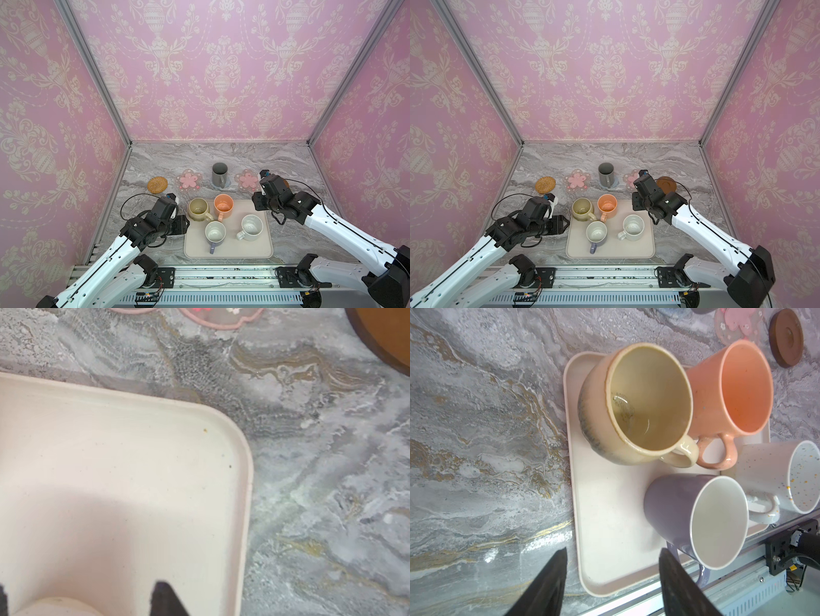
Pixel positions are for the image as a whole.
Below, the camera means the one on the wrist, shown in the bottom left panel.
> In the actual world, the spot at pixel [270, 486] is how far from the spot at pixel [231, 330]? A rough figure will do.
~93 mm
> What's the spatial distance between the spot at pixel [268, 381] and the spot at pixel [141, 519]? A rough figure will do.
~112 mm
> I want to know how far the spot at pixel [231, 330] is from the camera. A rough figure will do.
~266 mm
> Distance from the spot at pixel [312, 400] to the spot at pixel [257, 452]? A rough figure will do.
~44 mm
> Find the distance between the spot at pixel [268, 381] and the camera. A rough figure will do.
~270 mm
